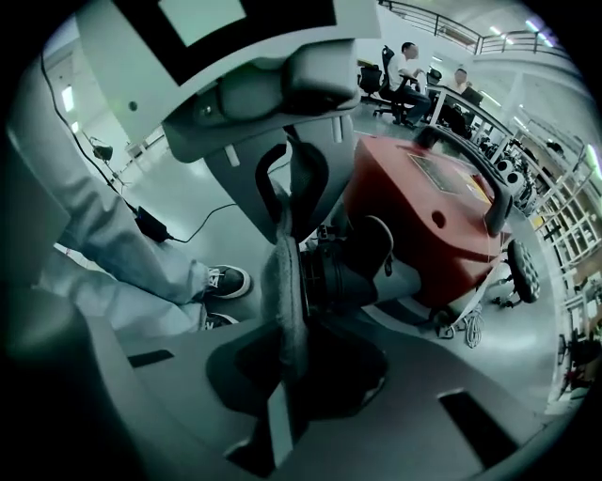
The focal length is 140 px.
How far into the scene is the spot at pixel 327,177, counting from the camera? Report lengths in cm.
9.0

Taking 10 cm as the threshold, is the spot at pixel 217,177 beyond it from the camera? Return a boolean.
false

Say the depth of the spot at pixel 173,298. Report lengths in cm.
30.6

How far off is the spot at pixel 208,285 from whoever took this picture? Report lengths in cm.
39.8

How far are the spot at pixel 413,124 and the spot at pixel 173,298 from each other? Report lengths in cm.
281.6

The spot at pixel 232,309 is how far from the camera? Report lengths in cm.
41.9

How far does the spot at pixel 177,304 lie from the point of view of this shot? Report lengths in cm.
31.8

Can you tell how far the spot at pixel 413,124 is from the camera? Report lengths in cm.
134.8

